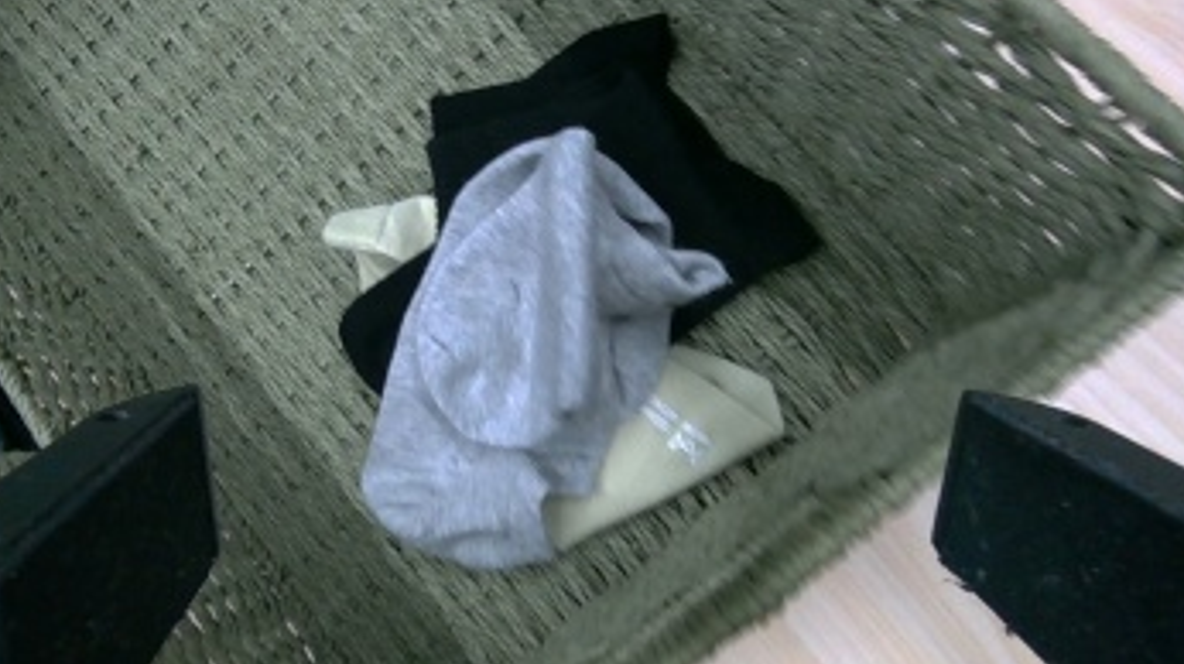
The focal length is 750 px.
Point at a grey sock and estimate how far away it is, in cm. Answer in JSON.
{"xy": [521, 340], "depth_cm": 23.2}
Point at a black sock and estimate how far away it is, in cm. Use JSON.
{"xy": [641, 118], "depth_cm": 24.1}
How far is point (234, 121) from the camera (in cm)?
30.3
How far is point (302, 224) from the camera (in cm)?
29.5
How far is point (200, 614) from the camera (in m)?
0.229
